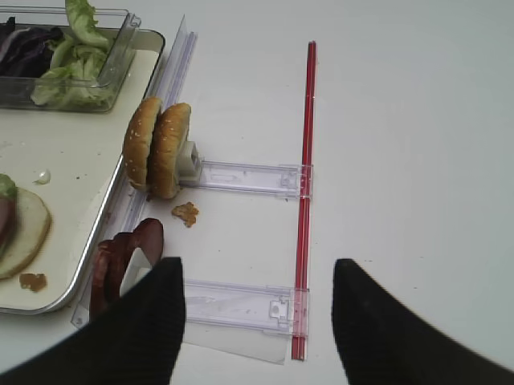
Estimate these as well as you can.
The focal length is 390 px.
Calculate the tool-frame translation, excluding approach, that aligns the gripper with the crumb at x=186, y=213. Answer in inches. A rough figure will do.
Move 3in left and 4in down.
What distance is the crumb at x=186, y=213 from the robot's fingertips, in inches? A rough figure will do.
The gap is 11in.
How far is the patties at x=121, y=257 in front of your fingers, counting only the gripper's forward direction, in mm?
The patties at x=121, y=257: 155mm.
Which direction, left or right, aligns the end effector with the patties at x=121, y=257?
Left, that's it.
